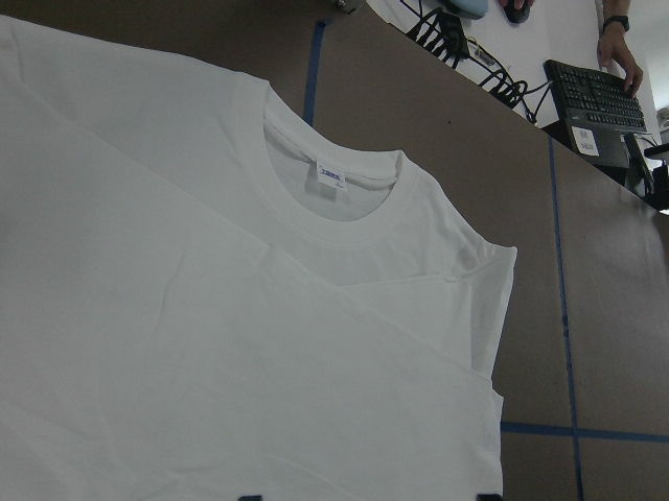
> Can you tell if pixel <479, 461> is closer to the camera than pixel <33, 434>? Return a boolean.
False
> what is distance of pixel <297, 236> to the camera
38.3 cm
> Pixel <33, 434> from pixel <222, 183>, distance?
19.3 cm
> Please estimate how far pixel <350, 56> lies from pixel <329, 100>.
6.5 cm
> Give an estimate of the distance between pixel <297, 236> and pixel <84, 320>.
16.4 cm
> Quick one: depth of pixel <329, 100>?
44.1 cm
